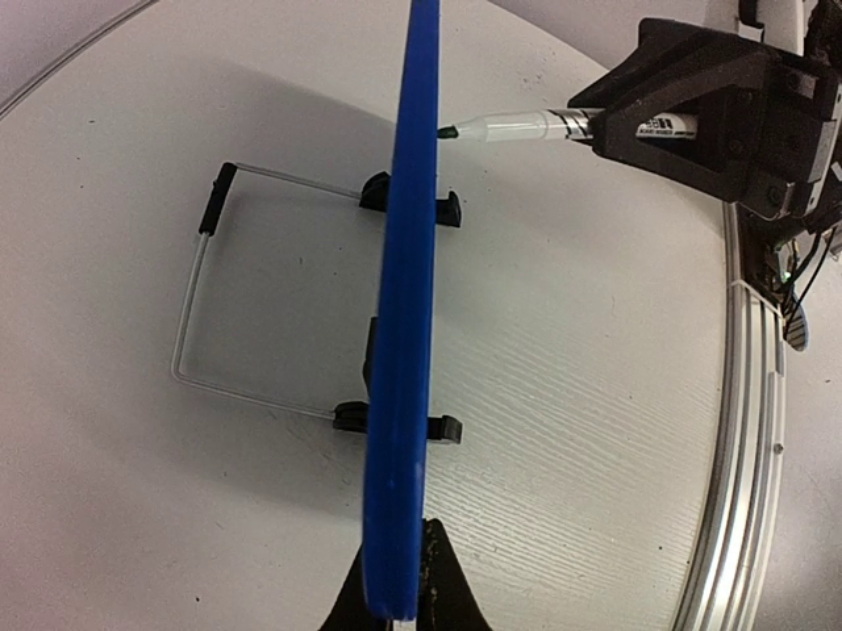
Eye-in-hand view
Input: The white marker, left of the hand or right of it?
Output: right
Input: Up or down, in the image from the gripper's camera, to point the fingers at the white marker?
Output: up
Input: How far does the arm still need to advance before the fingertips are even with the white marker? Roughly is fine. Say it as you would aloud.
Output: eight centimetres
